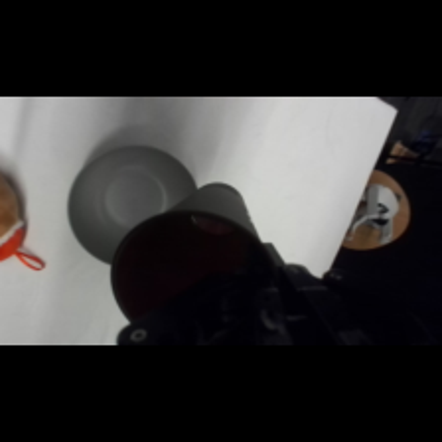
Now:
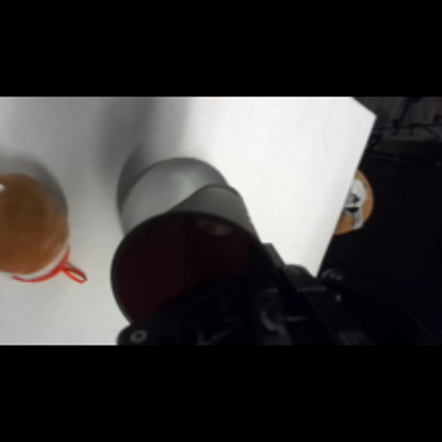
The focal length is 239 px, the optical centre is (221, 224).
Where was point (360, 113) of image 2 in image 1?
[374, 105]
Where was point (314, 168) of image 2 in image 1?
[315, 166]
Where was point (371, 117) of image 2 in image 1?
[392, 111]
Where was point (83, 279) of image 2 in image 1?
[41, 266]
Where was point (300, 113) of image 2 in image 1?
[295, 102]
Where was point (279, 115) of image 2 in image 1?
[266, 103]
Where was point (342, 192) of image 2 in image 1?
[354, 195]
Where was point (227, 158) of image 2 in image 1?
[204, 149]
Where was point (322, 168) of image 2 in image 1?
[326, 166]
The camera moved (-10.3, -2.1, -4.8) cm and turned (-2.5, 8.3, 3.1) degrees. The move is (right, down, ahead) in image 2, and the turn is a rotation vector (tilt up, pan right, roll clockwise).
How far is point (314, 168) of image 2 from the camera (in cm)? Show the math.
Match in image 1: (315, 166)
Lens distortion: small
Corrected for the turn = (315, 166) rotated by (2.5, -8.3, -3.1) degrees = (274, 154)
Disparity in x = 274 − 314 = -40 px
Pixels from centre = 274 − 221 = 53 px
Depth = (focal length × move right − pixels from centre × move ahead) / disparity = (239 × (-10.3) − 53 × (-4.8)) / (-40) = (-2461.7 − (-254.4)) / (-40) = -2207.3 / (-40) = 55.2 cm
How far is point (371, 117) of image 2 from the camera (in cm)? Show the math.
Match in image 1: (392, 111)
Lens distortion: small
Corrected for the turn = (392, 111) rotated by (2.5, -8.3, -3.1) degrees = (341, 101)
Disparity in x = 341 − 371 = -30 px
Pixels from centre = 341 − 221 = 120 px
Depth = (focal length × move right − pixels from centre × move ahead) / disparity = (239 × (-10.3) − 120 × (-4.8)) / (-30) = (-2461.7 − (-576)) / (-30) = -1885.7 / (-30) = 62.9 cm
